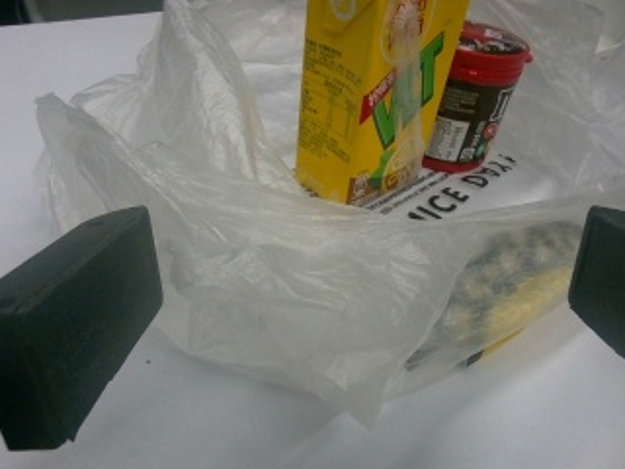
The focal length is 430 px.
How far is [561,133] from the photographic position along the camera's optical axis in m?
0.266

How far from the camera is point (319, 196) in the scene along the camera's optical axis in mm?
230

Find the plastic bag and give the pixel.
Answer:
(264,264)

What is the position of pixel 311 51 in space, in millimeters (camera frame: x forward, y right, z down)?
(190, 0, -82)

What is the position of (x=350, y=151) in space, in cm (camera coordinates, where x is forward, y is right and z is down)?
(19.9, 1.8, -3.9)

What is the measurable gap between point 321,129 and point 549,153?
0.553ft

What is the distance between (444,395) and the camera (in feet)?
0.507

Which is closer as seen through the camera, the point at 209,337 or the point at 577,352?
the point at 209,337

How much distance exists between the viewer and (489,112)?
0.234 meters

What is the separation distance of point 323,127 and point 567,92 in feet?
0.561

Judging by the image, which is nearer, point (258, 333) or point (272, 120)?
point (258, 333)

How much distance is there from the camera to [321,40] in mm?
183

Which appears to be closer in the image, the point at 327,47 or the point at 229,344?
the point at 229,344

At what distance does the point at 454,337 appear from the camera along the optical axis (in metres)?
0.161

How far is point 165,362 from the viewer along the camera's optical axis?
15.7 centimetres

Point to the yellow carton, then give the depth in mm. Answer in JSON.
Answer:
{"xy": [375, 92], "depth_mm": 183}

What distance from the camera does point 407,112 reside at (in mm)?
205

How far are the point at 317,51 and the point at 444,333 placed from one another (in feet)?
0.431

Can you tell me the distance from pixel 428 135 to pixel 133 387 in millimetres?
189
